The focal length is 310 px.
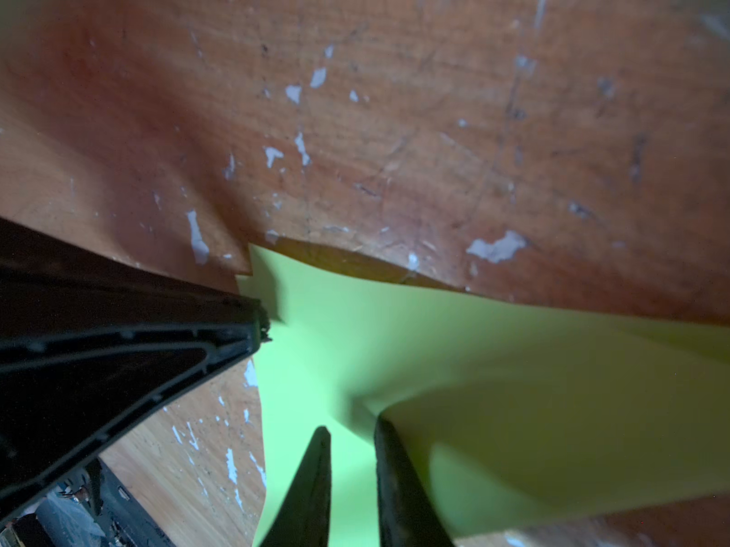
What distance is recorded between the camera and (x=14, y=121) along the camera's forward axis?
6.09 inches

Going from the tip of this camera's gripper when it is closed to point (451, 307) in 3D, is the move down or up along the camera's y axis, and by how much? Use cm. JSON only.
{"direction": "up", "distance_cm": 4.1}

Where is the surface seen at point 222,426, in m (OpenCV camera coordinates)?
(-0.067, 0.067, 0.142)

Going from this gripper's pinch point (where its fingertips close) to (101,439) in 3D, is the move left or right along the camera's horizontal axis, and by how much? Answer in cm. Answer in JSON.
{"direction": "left", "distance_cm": 6.8}

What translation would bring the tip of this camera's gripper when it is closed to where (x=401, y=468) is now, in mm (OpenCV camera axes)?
(12, -5, -21)

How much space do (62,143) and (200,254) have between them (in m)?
0.10

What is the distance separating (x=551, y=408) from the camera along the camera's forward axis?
7.3 centimetres

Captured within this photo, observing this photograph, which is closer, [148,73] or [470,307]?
[470,307]

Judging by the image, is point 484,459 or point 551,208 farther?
point 484,459

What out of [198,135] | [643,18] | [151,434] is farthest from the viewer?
[151,434]

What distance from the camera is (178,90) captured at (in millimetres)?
97

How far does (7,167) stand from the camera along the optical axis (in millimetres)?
175

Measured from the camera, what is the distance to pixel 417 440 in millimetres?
90

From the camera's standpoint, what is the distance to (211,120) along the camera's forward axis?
95 millimetres

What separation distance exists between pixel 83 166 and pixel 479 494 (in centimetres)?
19.8

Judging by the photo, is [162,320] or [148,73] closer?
[162,320]

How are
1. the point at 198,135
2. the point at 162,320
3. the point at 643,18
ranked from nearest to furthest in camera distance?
the point at 643,18, the point at 162,320, the point at 198,135

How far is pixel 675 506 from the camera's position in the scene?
0.222ft

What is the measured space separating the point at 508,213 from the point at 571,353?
0.03 meters

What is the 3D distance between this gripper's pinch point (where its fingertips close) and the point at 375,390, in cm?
1.8

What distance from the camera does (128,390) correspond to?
3.22 inches

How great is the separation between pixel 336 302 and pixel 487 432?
0.05 metres

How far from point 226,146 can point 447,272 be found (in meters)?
0.08

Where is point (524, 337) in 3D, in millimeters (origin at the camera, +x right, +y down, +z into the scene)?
(36, 14, 71)

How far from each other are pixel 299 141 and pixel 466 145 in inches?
1.74

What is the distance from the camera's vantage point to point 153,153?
0.11 meters

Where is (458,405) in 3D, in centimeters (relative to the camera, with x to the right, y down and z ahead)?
(2.4, 3.2, 8.2)
